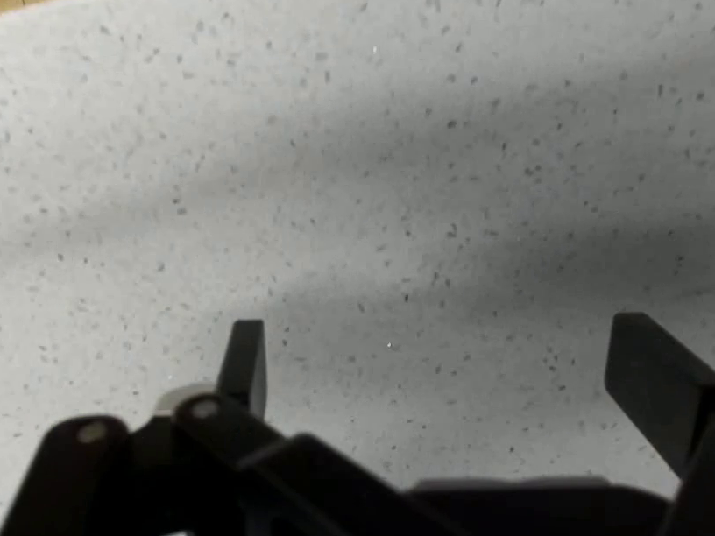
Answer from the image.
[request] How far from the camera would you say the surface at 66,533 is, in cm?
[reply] 8.4 centimeters
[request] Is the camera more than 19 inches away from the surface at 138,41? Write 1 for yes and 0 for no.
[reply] 0
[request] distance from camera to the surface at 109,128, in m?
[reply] 0.210 meters
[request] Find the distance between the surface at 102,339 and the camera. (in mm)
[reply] 244 millimeters
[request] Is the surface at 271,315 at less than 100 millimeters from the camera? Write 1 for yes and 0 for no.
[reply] 0
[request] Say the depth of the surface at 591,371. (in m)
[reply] 0.270 meters
